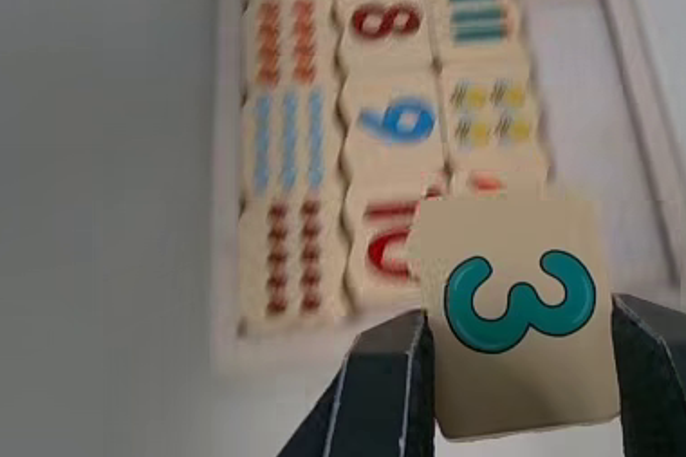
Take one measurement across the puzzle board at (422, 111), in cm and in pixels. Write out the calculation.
Actual span ≈ 12.8 cm
Edge pixels: (217, 111), (663, 111)
Apparent span = 663 - 217 = 446 px
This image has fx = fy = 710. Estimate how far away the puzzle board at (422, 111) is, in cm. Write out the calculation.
Distance = focal length · actual span / apparent span = 710 · 12.8 / 446 = 20.4 cm
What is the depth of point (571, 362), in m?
0.096
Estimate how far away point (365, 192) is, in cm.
19.0
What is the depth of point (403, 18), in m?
0.212
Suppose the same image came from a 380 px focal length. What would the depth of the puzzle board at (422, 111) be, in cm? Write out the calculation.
Distance = focal length · actual span / apparent span = 380 · 12.8 / 446 = 10.9 cm
